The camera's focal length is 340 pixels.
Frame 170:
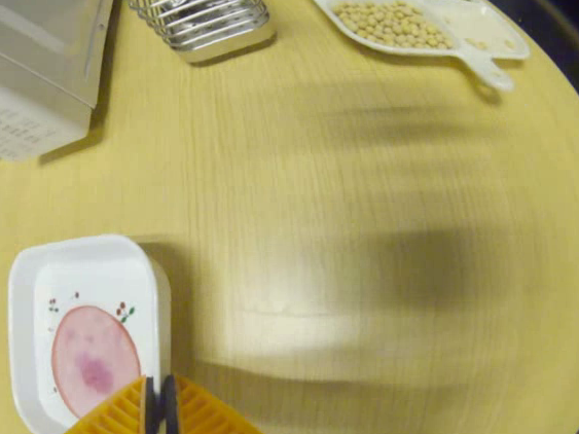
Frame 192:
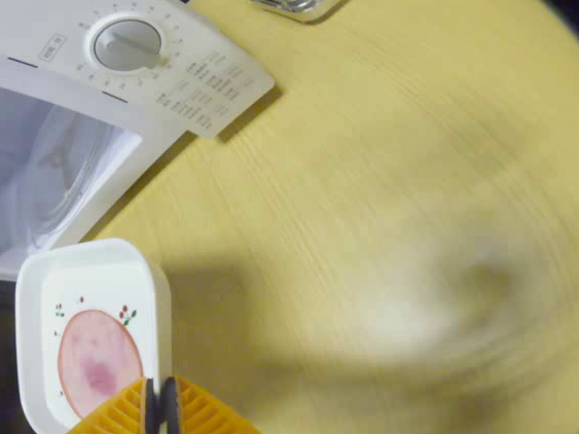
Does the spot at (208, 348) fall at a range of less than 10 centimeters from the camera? no
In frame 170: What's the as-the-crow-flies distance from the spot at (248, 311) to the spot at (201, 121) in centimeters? 12.9
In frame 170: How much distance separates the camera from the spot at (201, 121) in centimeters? 19.3
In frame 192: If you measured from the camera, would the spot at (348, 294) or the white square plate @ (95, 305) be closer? white square plate @ (95, 305)
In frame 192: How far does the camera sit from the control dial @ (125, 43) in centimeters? 14.2
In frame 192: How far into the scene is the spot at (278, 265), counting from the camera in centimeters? 23.1
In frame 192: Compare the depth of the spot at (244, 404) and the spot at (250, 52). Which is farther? spot at (250, 52)
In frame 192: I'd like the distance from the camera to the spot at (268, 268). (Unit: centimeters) 23.4
